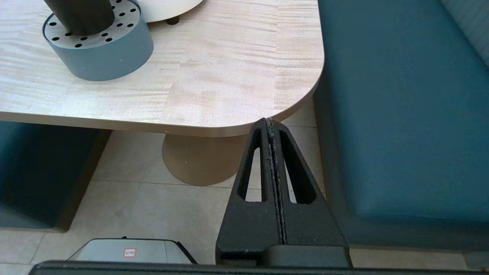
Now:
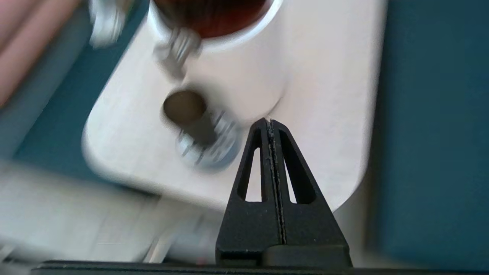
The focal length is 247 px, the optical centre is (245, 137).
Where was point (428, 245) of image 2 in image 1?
[402, 190]
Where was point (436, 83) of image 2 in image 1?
[371, 38]
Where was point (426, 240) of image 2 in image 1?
[399, 184]
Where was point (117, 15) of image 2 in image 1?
out of view
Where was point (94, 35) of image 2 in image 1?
out of view
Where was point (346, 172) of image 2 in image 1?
[301, 53]
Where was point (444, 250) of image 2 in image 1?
[419, 192]
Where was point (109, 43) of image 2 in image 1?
out of view
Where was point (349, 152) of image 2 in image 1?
[300, 33]
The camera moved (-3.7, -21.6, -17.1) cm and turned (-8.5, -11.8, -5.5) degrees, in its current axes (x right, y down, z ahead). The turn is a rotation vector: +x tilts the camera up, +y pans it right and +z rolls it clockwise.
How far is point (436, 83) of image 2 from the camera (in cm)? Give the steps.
Match in image 1: (371, 38)
Lens distortion: small
Corrected for the turn = (371, 38) rotated by (8.5, 11.8, 5.5) degrees = (472, -9)
Disparity in y = -9 - 83 = -92 px
Pixels from centre = -9 - 137 = -146 px
Depth = (focal length × move down - pixels from centre × move ahead) / disparity = (247 × (-21.6) - (-146) × (-17.1)) / (-92) = (-5335.2 - 2496.6) / (-92) = -7831.8 / (-92) = 85.1 cm
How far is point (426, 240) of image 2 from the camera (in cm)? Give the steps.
Match in image 1: (399, 184)
Lens distortion: small
Corrected for the turn = (399, 184) rotated by (8.5, 11.8, 5.5) degrees = (472, 171)
Disparity in y = 171 - 240 = -69 px
Pixels from centre = 171 - 137 = 34 px
Depth = (focal length × move down - pixels from centre × move ahead) / disparity = (247 × (-21.6) - 34 × (-17.1)) / (-69) = (-5335.2 - (-581.4)) / (-69) = -4753.8 / (-69) = 68.9 cm
